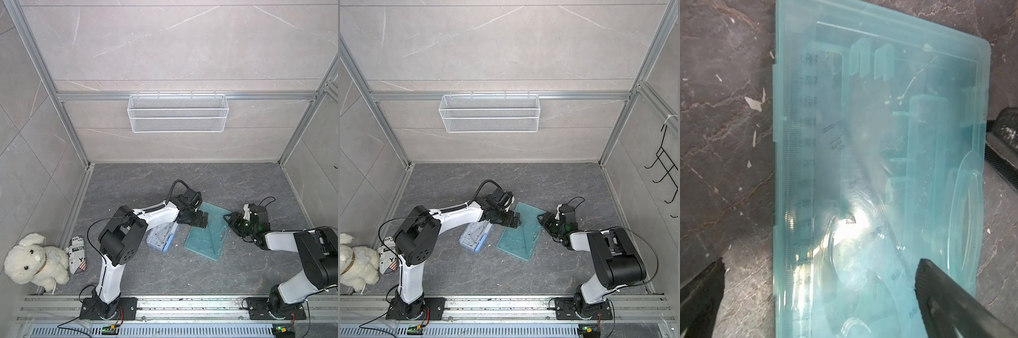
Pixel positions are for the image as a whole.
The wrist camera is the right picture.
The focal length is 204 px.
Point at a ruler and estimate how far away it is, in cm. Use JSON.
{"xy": [806, 136], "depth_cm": 11.7}
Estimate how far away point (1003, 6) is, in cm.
16.9
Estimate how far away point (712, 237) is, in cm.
10.3
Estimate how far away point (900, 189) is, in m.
0.143
